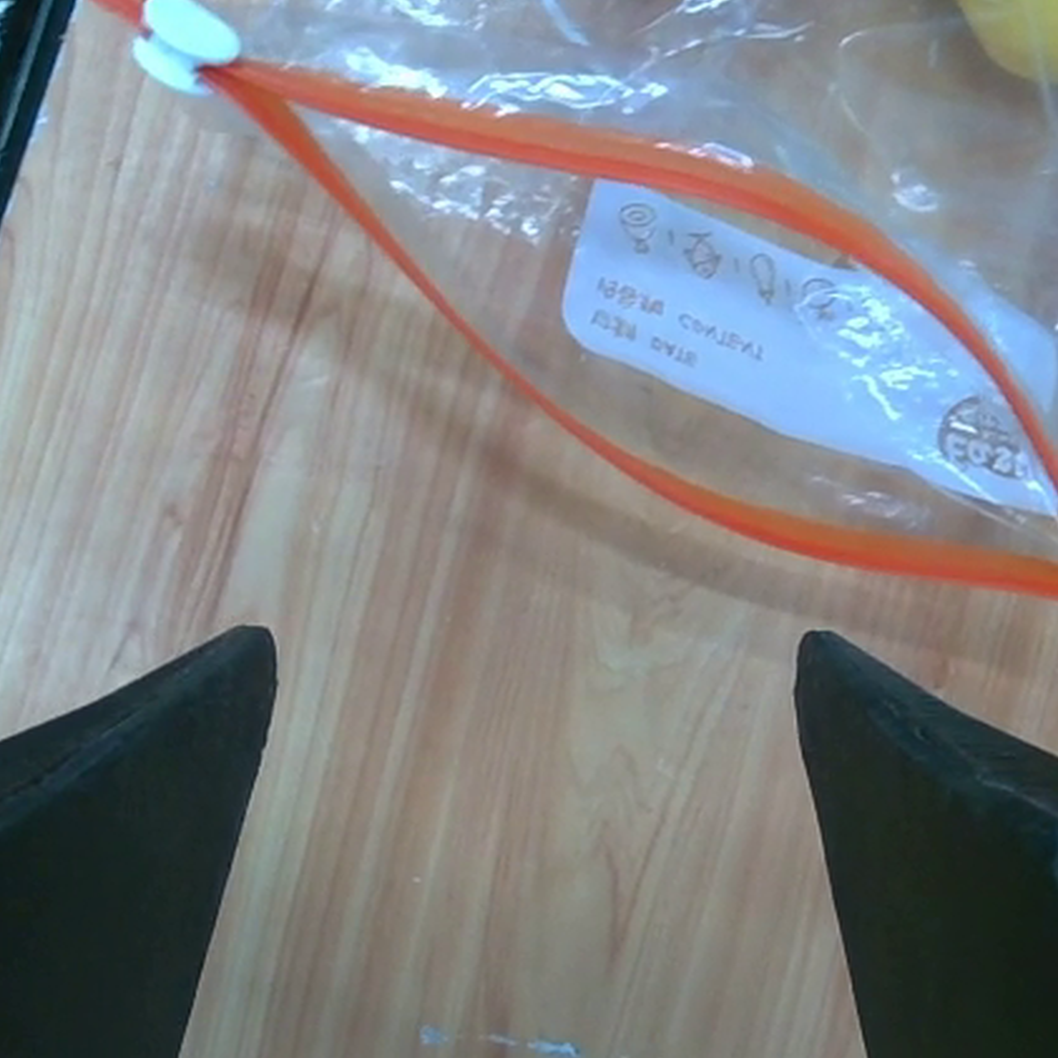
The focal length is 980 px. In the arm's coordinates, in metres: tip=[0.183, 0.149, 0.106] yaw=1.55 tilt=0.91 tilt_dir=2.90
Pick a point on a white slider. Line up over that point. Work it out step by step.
White slider: pixel (179, 33)
Going straight down, the gripper lands at: (441, 613)
Gap right in the picture ≈ -0.054 m
Gap up in the picture ≈ 0.102 m
Picture right, in the arm's axes = (cos(yaw), sin(yaw)) = (cos(1.55), sin(1.55)) = (0.021, 1.000)
Picture up, in the arm's axes = (-sin(yaw), cos(yaw)) = (-1.000, 0.021)
Move = gap right × picture right + gap up × picture up = -0.054 × (0.021, 1.000) + 0.102 × (-1.000, 0.021) = (-0.103, -0.052) m
Goal = tip + move = (0.183, 0.149) + (-0.103, -0.052) = (0.080, 0.097) m
Distance to move = √((-0.103)² + (-0.052)²) = 0.115 m
Lined up to begin with (within 0.02 m)? 0.115 ≥ 0.02, so no
